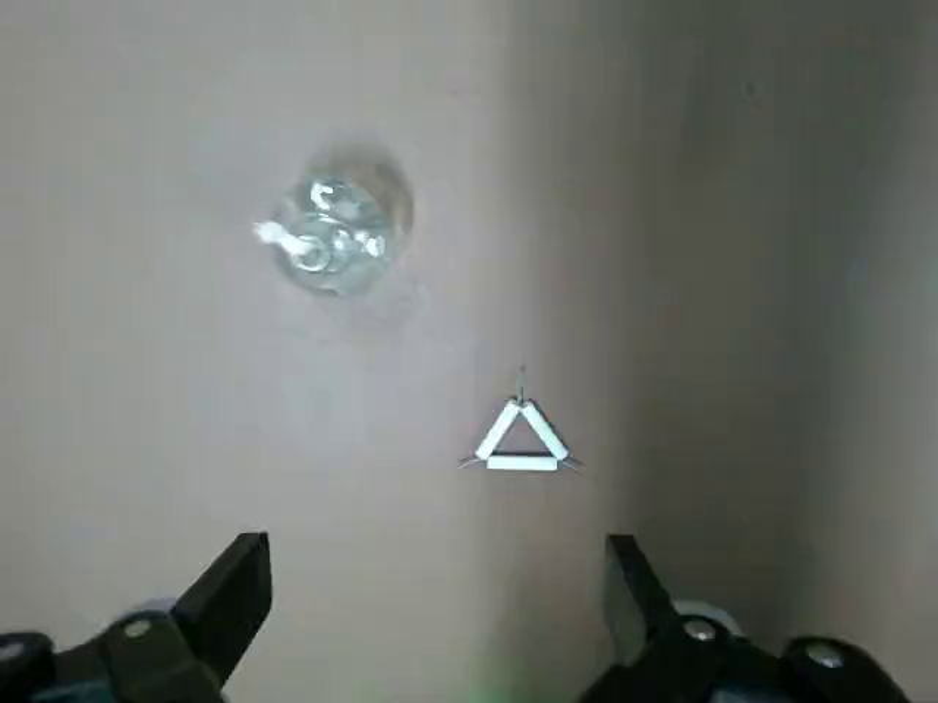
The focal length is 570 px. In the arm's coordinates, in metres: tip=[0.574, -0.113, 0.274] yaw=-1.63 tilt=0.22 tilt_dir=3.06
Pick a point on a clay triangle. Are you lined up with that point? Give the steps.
Clay triangle: at (523, 466)
Going straight down, the gripper lands at: (467, 300)
Error right in the image: about 0.044 m
Error up in the image: about -0.140 m
Image right, in the arm's axes = (cos(yaw), sin(yaw)) = (cos(-1.63), sin(-1.63)) = (-0.059, -0.998)
Image up, in the arm's axes = (-sin(yaw), cos(yaw)) = (0.998, -0.059)
Move = error right * image right + error up * image up = 0.044 * (-0.059, -0.998) + (-0.140) * (0.998, -0.059) = (-0.142, -0.036) m
New position = tip + move = (0.574, -0.113) + (-0.142, -0.036) = (0.432, -0.149) m
Distance to move = sqrt((-0.142)^2 + (-0.036)^2) = 0.146 m
Lined up (within 0.02 m)? 0.146 >= 0.02, so no
